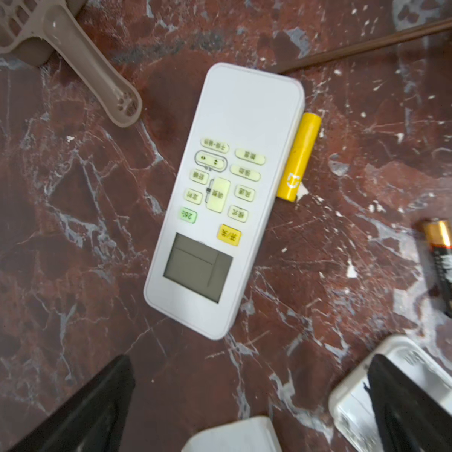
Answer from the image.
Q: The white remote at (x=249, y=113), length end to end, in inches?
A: 5.2 inches.
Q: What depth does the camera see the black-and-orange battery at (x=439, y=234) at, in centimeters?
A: 11.5 centimeters.
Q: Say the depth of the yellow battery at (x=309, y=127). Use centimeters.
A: 13.0 centimeters.
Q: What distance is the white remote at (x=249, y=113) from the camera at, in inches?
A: 5.1 inches.
